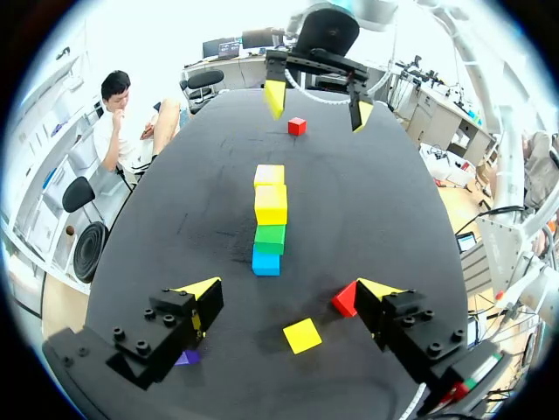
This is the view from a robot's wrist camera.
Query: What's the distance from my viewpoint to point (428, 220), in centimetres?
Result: 27.1 cm
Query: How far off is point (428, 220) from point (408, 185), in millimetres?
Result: 86 mm
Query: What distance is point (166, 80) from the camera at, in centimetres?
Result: 147.7 cm
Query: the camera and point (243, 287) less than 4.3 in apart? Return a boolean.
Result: false
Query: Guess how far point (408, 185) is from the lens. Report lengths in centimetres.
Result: 31.8 cm
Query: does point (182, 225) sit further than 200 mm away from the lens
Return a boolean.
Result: true
